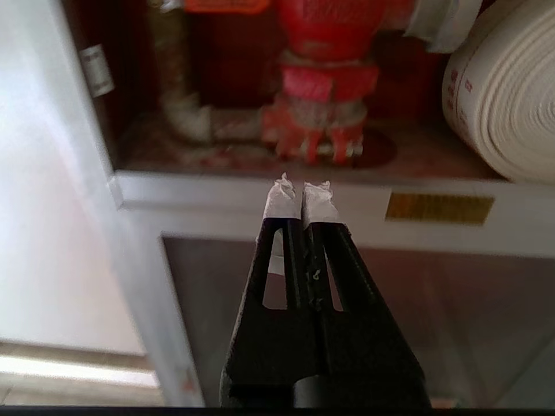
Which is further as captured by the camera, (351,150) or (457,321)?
(457,321)

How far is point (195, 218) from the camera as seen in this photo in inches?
15.33

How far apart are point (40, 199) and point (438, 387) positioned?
2.476ft

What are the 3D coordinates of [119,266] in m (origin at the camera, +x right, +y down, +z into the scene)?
(-0.192, 0.072, 0.455)

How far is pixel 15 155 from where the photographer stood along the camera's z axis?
2.072 ft

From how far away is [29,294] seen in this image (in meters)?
0.891

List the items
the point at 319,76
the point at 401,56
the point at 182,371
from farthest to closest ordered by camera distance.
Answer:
1. the point at 182,371
2. the point at 401,56
3. the point at 319,76

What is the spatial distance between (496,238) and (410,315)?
0.146 metres

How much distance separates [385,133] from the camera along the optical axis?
1.438 ft

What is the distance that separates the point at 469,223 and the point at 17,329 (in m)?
1.150

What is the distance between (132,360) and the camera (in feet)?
3.380

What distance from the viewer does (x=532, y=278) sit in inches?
16.00

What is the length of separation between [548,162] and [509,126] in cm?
5.4

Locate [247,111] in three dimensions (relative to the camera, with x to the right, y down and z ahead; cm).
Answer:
(-3.2, -10.4, 40.6)

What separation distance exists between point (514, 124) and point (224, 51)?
302 millimetres

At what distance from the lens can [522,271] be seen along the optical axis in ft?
1.312

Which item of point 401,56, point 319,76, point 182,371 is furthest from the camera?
point 182,371

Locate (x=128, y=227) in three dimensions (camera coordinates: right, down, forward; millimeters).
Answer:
(-163, 21, 406)

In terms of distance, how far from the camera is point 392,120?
18.44 inches

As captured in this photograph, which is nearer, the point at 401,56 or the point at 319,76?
the point at 319,76

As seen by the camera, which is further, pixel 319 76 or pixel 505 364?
pixel 505 364

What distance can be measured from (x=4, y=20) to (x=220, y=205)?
16.23 inches

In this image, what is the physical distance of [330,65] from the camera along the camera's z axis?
1.086 feet
